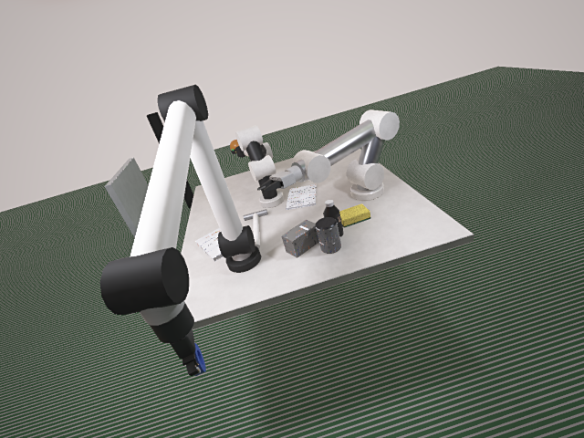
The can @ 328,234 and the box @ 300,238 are 0.11 m apart.
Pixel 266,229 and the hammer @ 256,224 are 0.05 m apart.
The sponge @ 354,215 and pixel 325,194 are 0.31 m apart.
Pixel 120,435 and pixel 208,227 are 1.07 m apart.
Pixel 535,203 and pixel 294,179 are 2.01 m apart.
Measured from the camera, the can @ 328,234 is 1.08 m away.
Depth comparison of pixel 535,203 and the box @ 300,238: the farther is pixel 535,203.
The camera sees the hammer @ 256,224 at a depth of 1.38 m.
